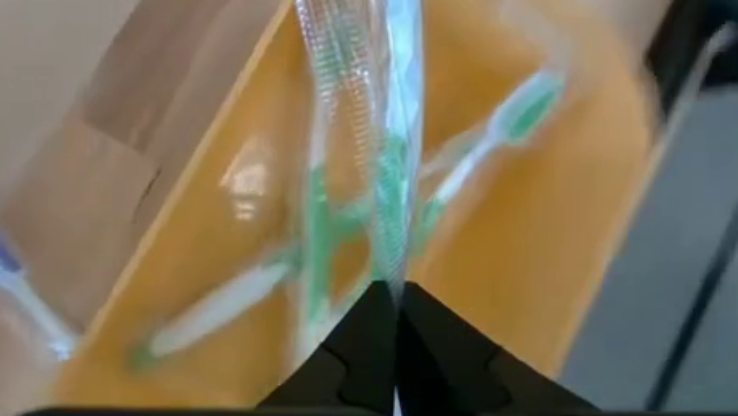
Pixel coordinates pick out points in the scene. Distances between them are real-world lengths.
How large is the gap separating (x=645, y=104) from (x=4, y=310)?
0.243 metres

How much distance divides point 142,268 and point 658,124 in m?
0.264

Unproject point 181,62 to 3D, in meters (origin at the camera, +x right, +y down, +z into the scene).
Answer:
(-0.073, -0.057, 0.199)

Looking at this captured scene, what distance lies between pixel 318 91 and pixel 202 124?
4.8 centimetres

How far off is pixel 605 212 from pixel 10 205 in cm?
21.4

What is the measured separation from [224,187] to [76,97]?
0.205 ft

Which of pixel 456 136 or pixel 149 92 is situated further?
pixel 456 136

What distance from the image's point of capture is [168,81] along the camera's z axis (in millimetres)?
197

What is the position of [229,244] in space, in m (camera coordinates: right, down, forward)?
(-0.056, 0.014, 0.205)

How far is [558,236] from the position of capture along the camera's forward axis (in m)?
0.202

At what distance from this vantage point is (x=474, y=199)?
0.759 feet

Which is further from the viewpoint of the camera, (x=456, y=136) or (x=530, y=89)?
(x=456, y=136)

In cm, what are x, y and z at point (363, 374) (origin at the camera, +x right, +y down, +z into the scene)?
(-0.1, 2.1, 6.5)

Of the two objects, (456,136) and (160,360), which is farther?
(456,136)

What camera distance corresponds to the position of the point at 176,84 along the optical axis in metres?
0.199

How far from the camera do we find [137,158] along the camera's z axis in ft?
0.640

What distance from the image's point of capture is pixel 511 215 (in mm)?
224

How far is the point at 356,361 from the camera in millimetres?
69

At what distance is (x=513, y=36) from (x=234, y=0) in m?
0.110

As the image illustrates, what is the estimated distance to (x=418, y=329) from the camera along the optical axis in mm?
81

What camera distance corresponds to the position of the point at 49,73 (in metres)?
0.181
